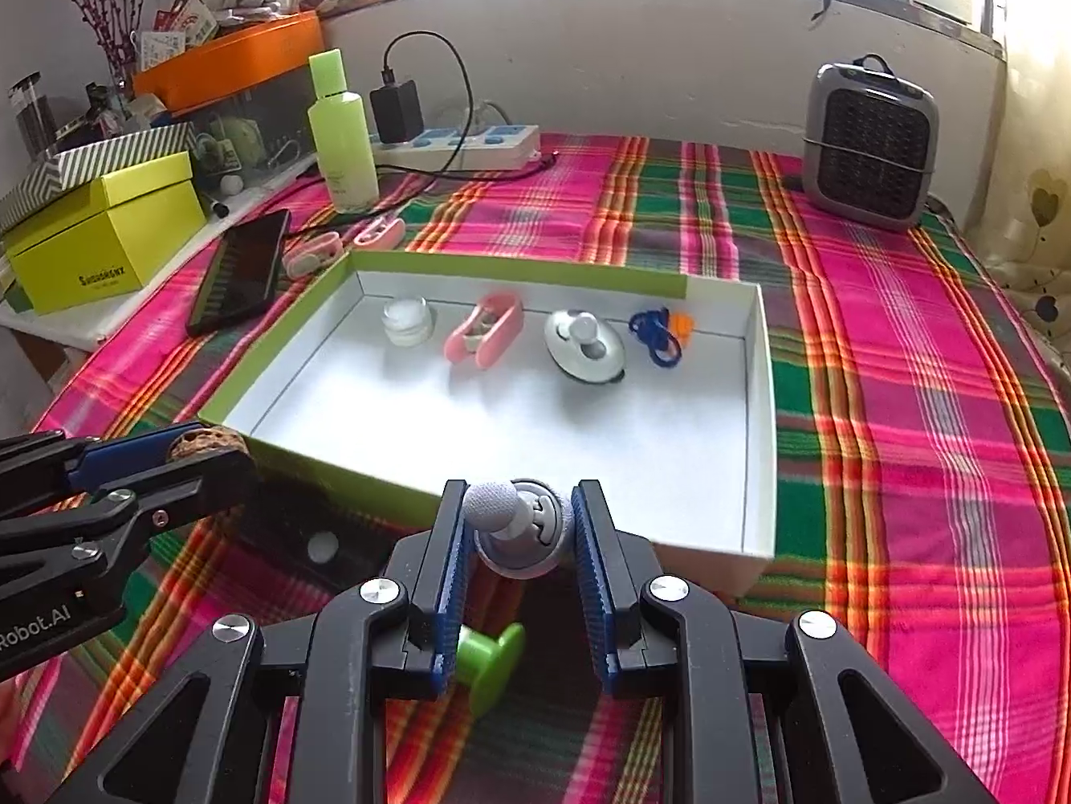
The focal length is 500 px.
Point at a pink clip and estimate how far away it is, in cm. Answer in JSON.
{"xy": [495, 320], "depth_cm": 26.0}
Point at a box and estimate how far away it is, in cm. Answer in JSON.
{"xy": [99, 244], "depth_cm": 36.1}
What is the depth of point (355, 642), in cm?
6.5
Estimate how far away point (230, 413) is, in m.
0.21
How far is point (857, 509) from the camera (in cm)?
16.6
